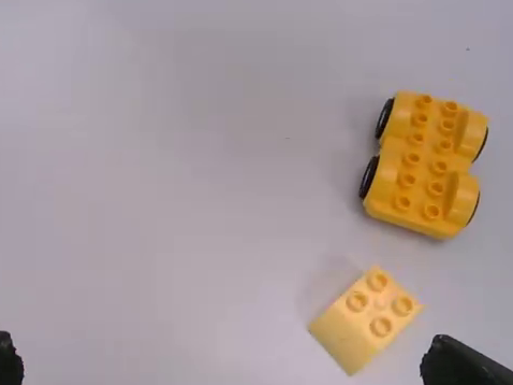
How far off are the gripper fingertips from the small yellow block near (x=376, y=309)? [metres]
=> 0.143
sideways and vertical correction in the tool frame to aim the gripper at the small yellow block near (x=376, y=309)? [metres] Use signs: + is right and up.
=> 0.080, -0.068
